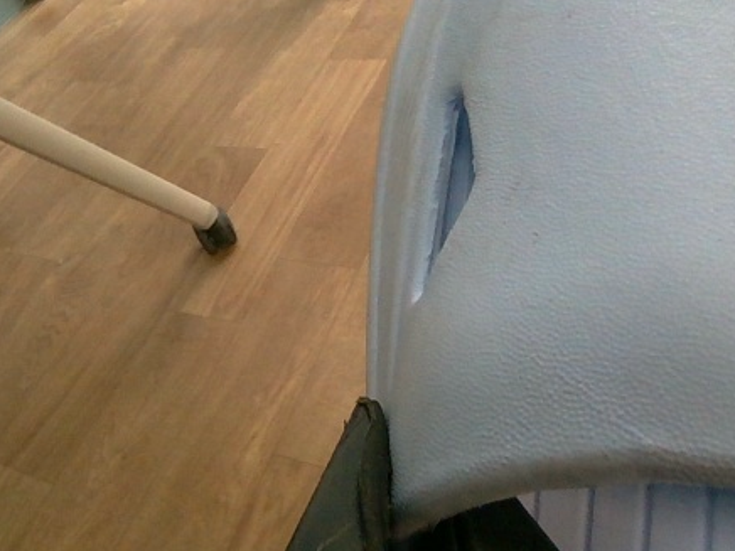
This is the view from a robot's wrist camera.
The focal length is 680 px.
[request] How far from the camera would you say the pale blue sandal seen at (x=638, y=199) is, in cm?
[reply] Looks like 6.7 cm.
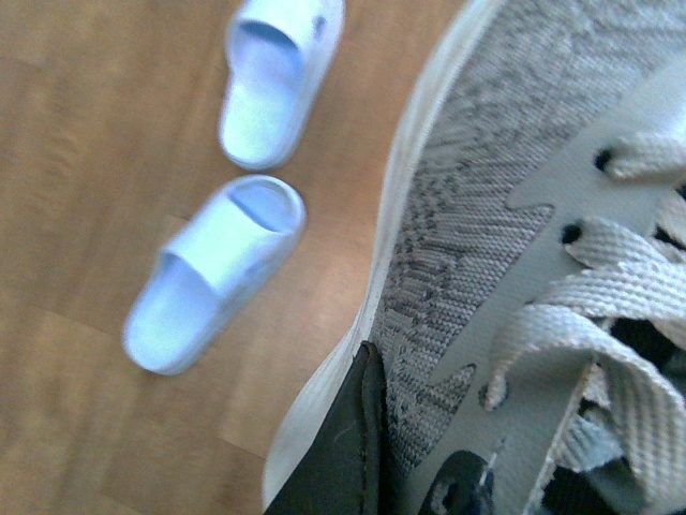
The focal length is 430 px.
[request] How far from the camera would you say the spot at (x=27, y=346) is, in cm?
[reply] Looks like 49.3 cm.
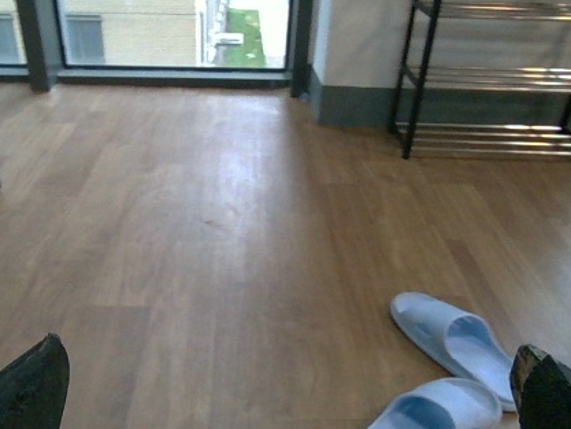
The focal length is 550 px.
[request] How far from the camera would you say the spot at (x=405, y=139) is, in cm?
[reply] Looks like 143.3 cm.
